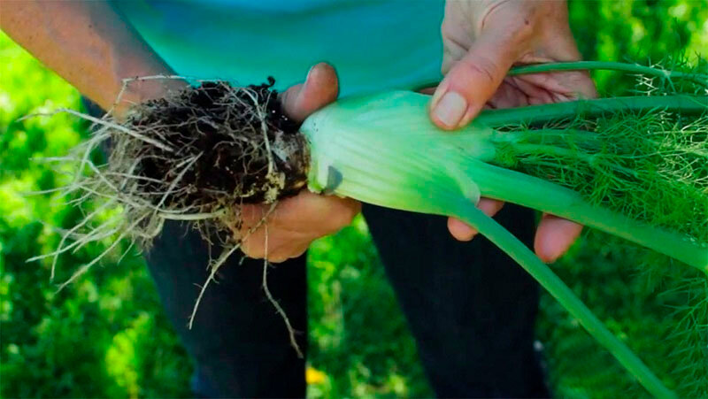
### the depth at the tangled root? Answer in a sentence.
That's 63.8 cm.

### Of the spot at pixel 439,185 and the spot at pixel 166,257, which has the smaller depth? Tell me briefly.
The spot at pixel 439,185, by the look of it.

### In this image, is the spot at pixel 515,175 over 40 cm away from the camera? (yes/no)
yes

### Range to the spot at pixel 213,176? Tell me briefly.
Close to 65.1 cm.

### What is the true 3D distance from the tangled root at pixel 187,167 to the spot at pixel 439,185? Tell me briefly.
Approximately 12.7 cm.

